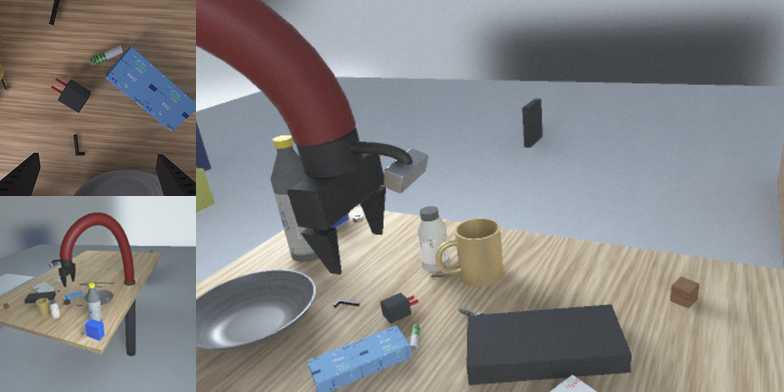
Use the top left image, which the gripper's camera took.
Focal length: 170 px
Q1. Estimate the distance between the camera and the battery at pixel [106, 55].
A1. About 0.224 m

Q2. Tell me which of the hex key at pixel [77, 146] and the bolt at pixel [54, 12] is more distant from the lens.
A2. The hex key

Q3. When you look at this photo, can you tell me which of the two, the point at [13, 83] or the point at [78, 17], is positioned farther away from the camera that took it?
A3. The point at [13, 83]

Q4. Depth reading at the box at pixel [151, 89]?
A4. About 0.226 m

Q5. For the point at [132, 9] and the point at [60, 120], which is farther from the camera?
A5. The point at [60, 120]

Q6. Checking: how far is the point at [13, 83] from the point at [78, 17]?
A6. About 0.133 m

